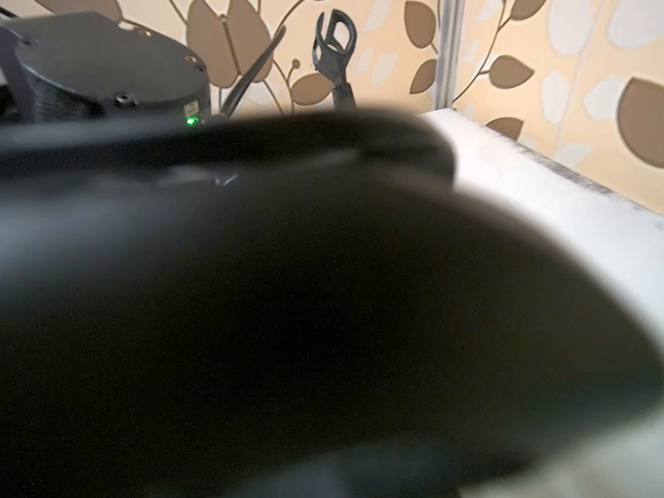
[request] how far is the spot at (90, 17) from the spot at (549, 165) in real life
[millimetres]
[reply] About 546 millimetres.
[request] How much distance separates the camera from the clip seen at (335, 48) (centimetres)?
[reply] I'd say 26.4 centimetres.
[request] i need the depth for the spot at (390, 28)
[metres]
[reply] It's 0.591 metres away.
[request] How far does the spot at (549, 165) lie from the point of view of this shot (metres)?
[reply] Close to 0.426 metres.
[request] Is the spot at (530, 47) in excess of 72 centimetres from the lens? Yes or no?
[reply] No.
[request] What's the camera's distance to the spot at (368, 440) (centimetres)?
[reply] 6.0 centimetres, roughly.
